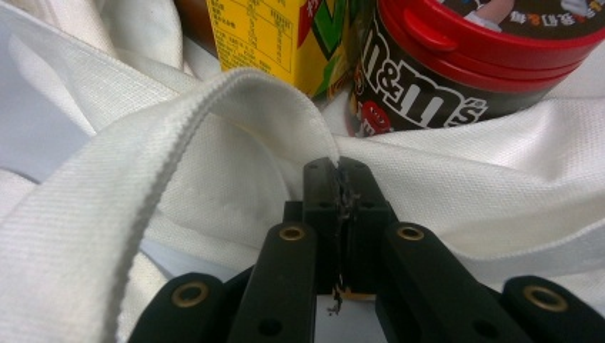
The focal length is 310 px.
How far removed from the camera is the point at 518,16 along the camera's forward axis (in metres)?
0.076

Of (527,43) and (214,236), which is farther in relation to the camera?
(214,236)

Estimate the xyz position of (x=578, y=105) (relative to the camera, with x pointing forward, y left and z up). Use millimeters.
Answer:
(95, -85, 20)

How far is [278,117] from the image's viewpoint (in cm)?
8.7

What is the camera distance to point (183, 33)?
0.550ft

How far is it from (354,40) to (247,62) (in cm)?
4.5

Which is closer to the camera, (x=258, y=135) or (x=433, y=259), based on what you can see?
(x=433, y=259)

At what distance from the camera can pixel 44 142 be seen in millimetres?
133

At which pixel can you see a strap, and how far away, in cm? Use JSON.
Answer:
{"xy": [179, 143], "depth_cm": 4.9}

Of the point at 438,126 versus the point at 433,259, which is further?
the point at 438,126

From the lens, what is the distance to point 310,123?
0.290ft

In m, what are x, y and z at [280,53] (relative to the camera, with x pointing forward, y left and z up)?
(0.105, 0.007, 0.040)

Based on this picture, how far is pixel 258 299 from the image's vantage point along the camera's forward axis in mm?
52

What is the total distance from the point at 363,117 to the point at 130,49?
11.1 centimetres

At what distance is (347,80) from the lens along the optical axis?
15.3 cm

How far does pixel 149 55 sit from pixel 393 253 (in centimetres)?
13.8

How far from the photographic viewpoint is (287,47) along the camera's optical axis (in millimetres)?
101
